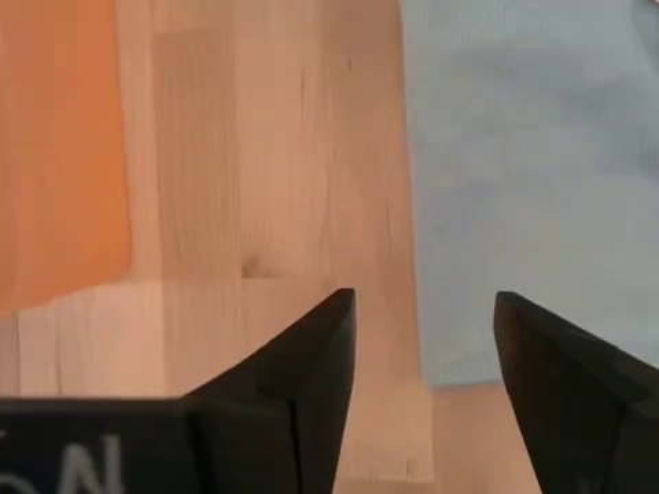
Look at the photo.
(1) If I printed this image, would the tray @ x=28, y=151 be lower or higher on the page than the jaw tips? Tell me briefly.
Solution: In the image, the tray @ x=28, y=151 appears higher than the jaw tips.
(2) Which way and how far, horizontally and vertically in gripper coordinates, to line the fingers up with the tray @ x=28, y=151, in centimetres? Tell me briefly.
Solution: Move 17.7 cm to the left and 2.5 cm up.
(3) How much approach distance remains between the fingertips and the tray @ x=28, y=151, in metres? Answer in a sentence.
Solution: Moving straight along its axis, the tool tip reaches the level of the tray @ x=28, y=151 after 0.112 m.
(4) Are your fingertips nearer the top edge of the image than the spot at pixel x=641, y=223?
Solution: No.
